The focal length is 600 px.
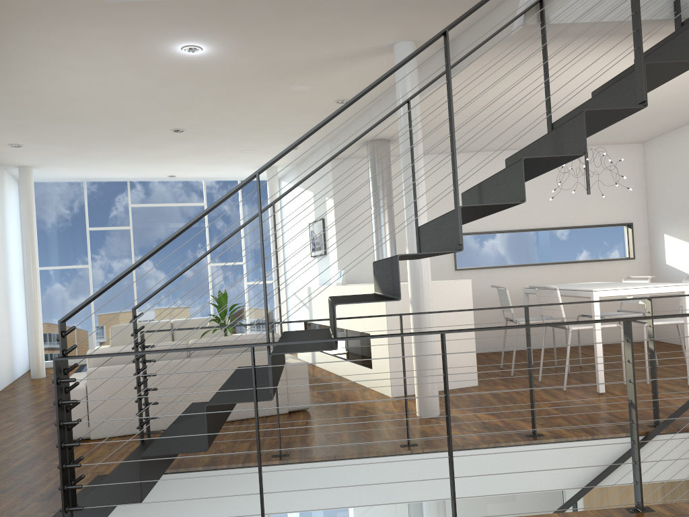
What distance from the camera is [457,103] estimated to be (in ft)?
15.0

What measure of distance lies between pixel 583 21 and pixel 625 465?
238 centimetres

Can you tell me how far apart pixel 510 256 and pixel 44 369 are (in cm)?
543

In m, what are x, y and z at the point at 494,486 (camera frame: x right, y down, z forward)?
(0.79, 1.12, 3.14)

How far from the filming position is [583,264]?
660 cm

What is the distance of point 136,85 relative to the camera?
14.2ft

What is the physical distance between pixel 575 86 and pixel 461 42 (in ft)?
3.57

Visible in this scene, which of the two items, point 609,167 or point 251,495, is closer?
point 251,495

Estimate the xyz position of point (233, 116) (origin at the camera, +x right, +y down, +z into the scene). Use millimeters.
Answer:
(-977, -1394, 5267)

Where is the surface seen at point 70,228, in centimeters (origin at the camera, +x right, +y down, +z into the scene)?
(-360, -60, 786)

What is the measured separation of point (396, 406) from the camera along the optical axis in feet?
13.7

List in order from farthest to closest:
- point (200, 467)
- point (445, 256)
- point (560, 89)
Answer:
point (445, 256)
point (560, 89)
point (200, 467)

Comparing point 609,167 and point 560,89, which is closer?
point 560,89

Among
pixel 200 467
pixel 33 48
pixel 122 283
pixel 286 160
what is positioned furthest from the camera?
pixel 122 283

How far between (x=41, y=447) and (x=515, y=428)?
9.38 feet

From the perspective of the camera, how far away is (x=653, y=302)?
21.7 ft

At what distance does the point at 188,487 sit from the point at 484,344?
420cm

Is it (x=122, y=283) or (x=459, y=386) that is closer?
(x=459, y=386)

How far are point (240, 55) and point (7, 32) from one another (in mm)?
1327

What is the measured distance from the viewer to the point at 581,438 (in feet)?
10.4

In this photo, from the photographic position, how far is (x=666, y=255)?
633 centimetres

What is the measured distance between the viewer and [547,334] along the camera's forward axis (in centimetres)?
657

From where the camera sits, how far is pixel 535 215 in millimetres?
6572
